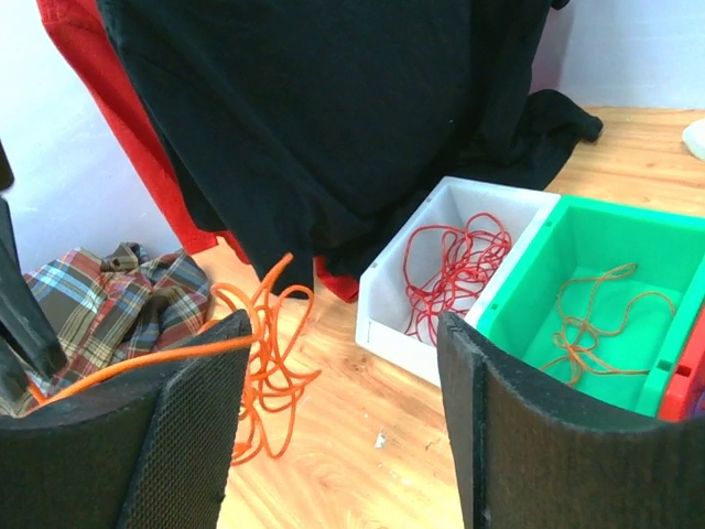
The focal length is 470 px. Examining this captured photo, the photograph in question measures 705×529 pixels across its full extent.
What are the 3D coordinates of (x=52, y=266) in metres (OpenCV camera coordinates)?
(-0.355, 0.002, 0.565)

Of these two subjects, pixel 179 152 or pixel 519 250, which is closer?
pixel 179 152

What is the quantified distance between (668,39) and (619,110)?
0.092 m

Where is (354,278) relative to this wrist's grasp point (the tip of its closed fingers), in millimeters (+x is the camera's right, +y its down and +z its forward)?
(4, -4, 356)

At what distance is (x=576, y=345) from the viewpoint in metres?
0.377

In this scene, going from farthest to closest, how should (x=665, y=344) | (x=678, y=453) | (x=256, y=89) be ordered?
1. (x=256, y=89)
2. (x=665, y=344)
3. (x=678, y=453)

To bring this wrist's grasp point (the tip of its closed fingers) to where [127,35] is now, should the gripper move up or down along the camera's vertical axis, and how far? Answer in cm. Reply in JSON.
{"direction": "up", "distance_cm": 15.8}

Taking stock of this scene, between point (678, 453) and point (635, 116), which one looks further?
point (635, 116)

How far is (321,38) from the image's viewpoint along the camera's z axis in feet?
1.176

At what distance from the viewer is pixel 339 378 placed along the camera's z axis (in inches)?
18.05

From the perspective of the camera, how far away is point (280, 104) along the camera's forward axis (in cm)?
36.7

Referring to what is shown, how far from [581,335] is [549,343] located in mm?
26

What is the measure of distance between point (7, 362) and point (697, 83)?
2.016ft

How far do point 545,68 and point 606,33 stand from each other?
85mm

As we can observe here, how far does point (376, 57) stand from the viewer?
39.8 centimetres

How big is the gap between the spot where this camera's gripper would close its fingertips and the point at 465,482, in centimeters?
6.0

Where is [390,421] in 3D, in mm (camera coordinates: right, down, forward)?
(33, 135, 406)

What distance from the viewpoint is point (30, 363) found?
0.351 feet

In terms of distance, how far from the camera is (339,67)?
381 mm

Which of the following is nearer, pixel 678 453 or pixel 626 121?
pixel 678 453

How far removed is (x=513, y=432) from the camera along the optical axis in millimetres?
73

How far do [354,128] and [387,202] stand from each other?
0.329 ft

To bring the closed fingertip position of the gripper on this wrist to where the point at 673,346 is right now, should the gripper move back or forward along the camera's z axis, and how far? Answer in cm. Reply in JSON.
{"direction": "forward", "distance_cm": 12.4}

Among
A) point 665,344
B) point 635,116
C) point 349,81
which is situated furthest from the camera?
point 635,116

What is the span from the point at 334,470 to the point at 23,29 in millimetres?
627

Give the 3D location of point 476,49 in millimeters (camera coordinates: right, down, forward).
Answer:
(130, -225, 488)

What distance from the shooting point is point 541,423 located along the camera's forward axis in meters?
0.064
